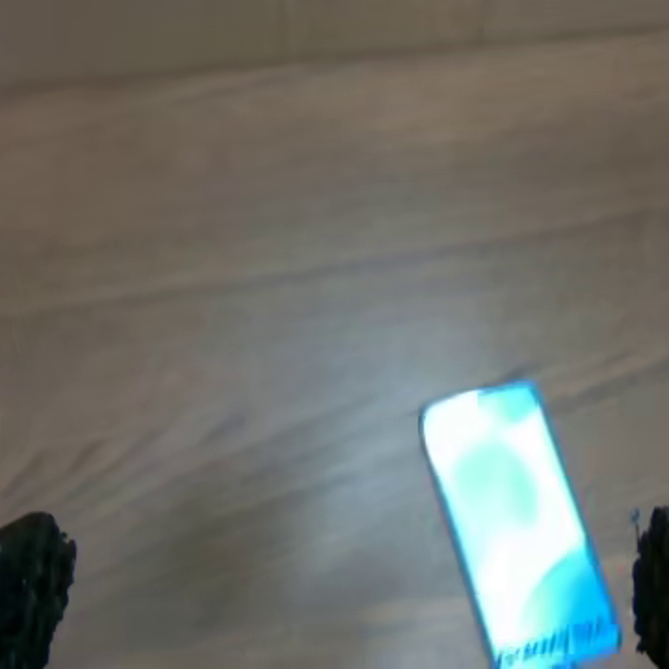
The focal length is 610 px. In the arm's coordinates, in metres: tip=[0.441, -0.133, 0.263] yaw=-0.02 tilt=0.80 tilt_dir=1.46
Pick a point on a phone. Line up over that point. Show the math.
Phone: pixel (517, 524)
Where the gripper would land: (314, 546)
Offset right in the picture ≈ 0.118 m
Offset up in the picture ≈ 0.013 m
Picture right, in the arm's axes = (cos(yaw), sin(yaw)) = (cos(-0.02), sin(-0.02)) = (1.000, -0.020)
Picture up, in the arm's axes = (-sin(yaw), cos(yaw)) = (0.020, 1.000)
Move = offset right × picture right + offset up × picture up = 0.118 × (1.000, -0.020) + 0.013 × (0.020, 1.000) = (0.118, 0.011) m
Goal = tip + move = (0.441, -0.133) + (0.118, 0.011) = (0.559, -0.122) m
Length of the move = √(0.118² + 0.011²) = 0.119 m
Lined up before the move (within 0.02 m)? 0.119 ≥ 0.02, so no
